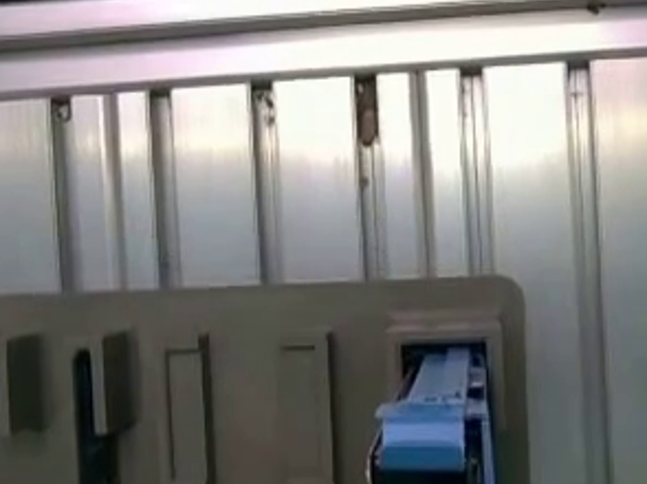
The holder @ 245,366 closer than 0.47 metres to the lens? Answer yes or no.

yes

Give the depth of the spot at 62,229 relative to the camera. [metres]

0.35 metres

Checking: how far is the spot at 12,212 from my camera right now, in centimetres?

35 centimetres

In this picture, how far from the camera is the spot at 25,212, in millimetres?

353 millimetres

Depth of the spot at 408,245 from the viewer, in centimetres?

33 centimetres

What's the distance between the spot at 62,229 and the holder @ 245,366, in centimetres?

9 centimetres

